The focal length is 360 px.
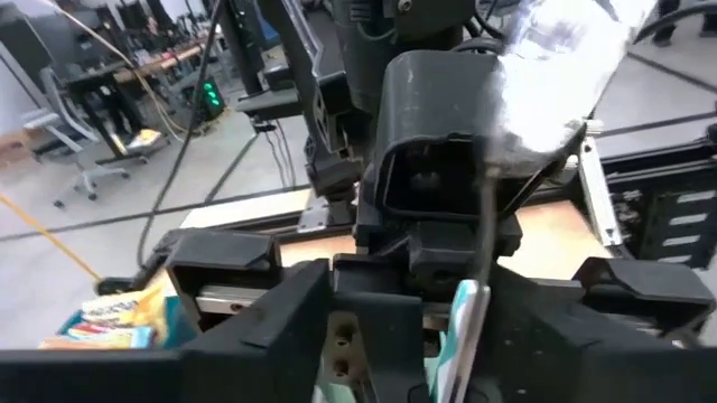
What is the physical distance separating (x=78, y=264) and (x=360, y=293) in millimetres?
3105

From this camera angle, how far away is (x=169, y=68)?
430.4 cm

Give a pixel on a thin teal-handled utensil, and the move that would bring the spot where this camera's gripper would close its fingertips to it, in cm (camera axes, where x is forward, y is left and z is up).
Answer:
[462, 329], offset (-1.8, -1.5, -1.2)

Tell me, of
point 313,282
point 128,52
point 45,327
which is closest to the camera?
point 313,282

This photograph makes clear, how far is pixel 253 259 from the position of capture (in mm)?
113

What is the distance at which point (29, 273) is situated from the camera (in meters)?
2.54

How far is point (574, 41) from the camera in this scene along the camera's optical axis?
8.5cm

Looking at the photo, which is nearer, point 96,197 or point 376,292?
point 376,292

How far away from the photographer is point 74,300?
2.15 metres

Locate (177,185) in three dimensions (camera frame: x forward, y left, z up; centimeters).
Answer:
(323.2, 164.4, 18.0)

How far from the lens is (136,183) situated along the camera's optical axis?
3523mm

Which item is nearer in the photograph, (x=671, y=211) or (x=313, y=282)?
(x=313, y=282)

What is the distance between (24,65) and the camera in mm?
3504

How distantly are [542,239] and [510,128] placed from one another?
0.47 m

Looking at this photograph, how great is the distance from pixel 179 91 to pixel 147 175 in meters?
1.30

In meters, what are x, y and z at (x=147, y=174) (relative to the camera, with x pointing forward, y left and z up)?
(3.654, 2.170, 0.317)

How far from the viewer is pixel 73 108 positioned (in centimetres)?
344.5
